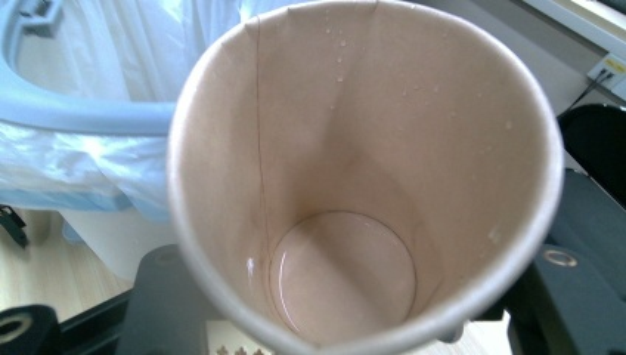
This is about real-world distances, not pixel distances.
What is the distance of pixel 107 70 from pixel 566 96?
146.8 cm

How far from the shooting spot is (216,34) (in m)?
0.28

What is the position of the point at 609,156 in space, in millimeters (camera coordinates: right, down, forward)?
(646, -46, 694)

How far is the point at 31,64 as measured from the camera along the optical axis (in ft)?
0.59

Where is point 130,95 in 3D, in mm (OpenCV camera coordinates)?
(-168, -75, 295)

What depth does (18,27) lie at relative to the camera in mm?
164

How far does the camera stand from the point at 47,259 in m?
0.33

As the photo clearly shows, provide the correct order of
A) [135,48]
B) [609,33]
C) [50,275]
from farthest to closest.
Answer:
[609,33], [50,275], [135,48]

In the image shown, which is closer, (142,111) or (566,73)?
(142,111)

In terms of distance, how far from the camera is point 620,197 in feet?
2.28

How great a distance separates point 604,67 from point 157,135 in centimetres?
143.0

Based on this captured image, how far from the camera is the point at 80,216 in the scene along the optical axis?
0.740 feet

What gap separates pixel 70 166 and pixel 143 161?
31mm

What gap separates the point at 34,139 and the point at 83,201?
0.05 m

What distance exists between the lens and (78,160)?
0.14 metres

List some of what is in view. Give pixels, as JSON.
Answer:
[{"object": "pale brown paper cup", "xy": [355, 178]}]

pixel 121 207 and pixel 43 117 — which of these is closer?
pixel 43 117

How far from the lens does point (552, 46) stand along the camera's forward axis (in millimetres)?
1170
